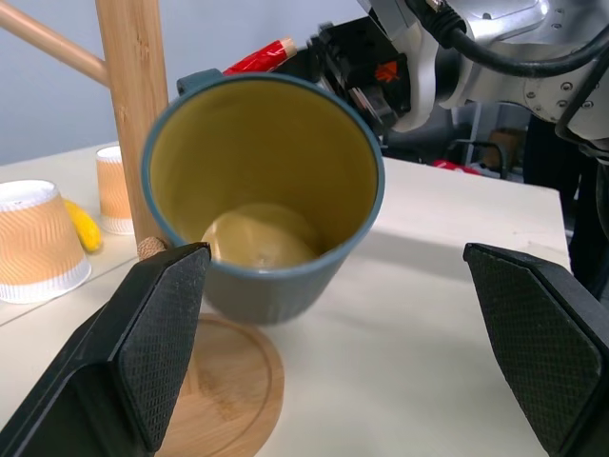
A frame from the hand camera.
> Would you say pixel (144, 247) lies more than 20 cm from where the camera is?
a) Yes b) No
b
> Please give distance of pixel (580, 378) from pixel (104, 63).
a) 148.8 cm b) 35.8 cm c) 73.0 cm d) 17.6 cm
d
> Q: distance between pixel (324, 68) and pixel (122, 60)?
a) 10.6 cm b) 4.1 cm c) 6.6 cm d) 2.5 cm
a
> Compute the norm of the vector from pixel (144, 247) to pixel (544, 391).
a) 33.3 cm b) 16.0 cm
b
> So how far away from us is pixel (104, 63) in this picture?
a) 27.5 cm b) 14.6 cm
b
> Okay, pixel (313, 115) versus pixel (580, 378): which one's closer to the camera?
a) pixel (313, 115) b) pixel (580, 378)
b
> For pixel (544, 391) and pixel (122, 60), which is farther from the camera?
a) pixel (122, 60) b) pixel (544, 391)
a
